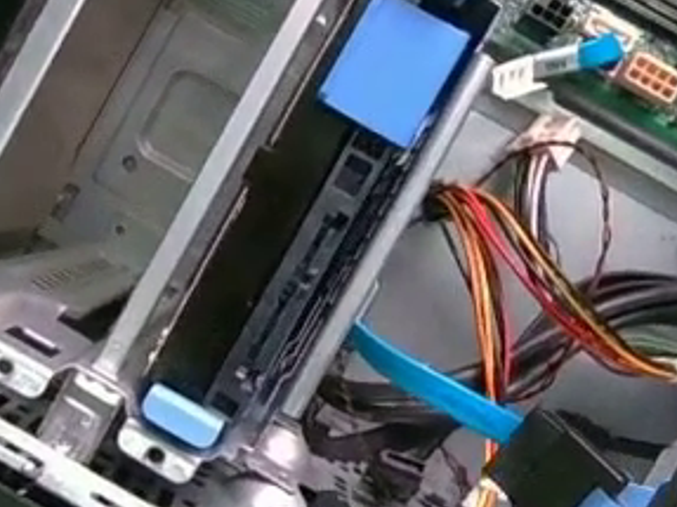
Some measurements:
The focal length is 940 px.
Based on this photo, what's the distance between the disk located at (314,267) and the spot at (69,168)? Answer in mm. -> About 158mm
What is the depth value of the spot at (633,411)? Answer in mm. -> About 347mm
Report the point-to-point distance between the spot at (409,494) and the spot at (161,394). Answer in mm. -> About 122mm
